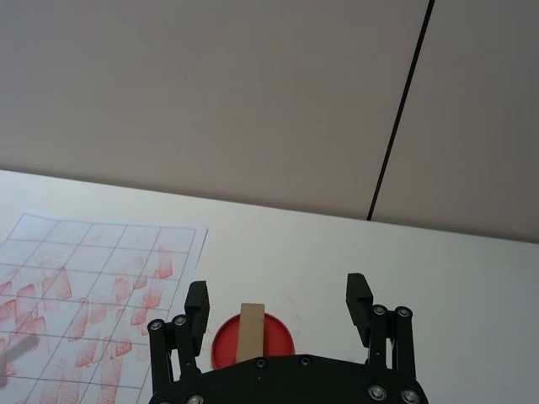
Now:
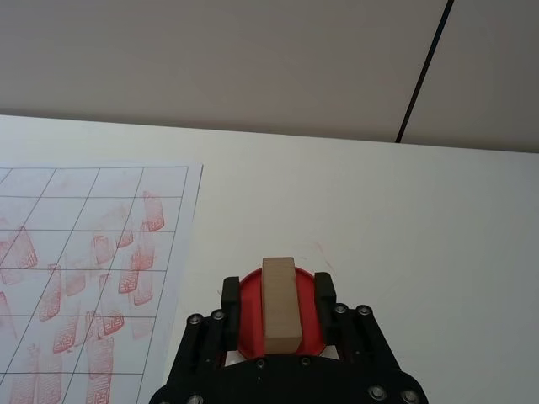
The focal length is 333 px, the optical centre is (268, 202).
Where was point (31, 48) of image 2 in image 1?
[91, 134]
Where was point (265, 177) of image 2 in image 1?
[254, 242]
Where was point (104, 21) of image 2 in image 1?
[146, 121]
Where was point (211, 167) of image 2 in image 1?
[213, 231]
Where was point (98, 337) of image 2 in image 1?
[111, 357]
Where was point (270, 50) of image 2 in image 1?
[264, 148]
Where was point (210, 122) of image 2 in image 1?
[217, 195]
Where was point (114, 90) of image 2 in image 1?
[146, 166]
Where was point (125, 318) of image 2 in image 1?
[133, 344]
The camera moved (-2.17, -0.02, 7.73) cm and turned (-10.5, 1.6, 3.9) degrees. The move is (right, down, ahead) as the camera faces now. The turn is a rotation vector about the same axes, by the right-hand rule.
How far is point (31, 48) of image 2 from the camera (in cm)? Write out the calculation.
Same point in image 1: (91, 134)
Lens distortion: small
Corrected for the turn = (91, 134) rotated by (10.5, -1.6, -3.9) degrees = (62, 79)
Shift in x = 62 - 31 = 31 px
Pixels from centre = 62 - 268 = -206 px
Depth = (focal length * move right - pixels from centre * move ahead) / shift = (333 * (-2.17) - (-206) * 7.73) / 31 = (-722.61 - (-1592.38)) / 31 = 869.77 / 31 = 28.1 cm
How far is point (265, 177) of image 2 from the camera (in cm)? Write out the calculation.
Same point in image 1: (254, 242)
Lens distortion: small
Corrected for the turn = (254, 242) rotated by (10.5, -1.6, -3.9) degrees = (245, 182)
Shift in x = 245 - 265 = -20 px
Pixels from centre = 245 - 268 = -23 px
Depth = (focal length * move right - pixels from centre * move ahead) / shift = (333 * (-2.17) - (-23) * 7.73) / (-20) = (-722.61 - (-177.79)) / (-20) = -544.82 / (-20) = 27.2 cm
